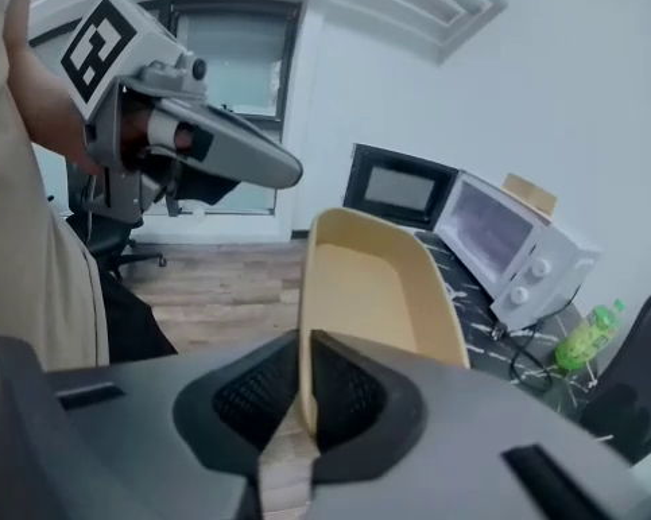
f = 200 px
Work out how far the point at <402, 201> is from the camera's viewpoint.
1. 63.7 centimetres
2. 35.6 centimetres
1
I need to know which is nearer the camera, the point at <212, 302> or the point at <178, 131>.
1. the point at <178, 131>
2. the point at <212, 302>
1
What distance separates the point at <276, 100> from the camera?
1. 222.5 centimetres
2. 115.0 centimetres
2
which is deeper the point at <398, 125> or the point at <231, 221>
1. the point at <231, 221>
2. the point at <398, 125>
1
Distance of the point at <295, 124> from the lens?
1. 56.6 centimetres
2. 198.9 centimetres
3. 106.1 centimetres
3
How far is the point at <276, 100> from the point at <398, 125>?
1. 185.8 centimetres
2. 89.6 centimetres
2
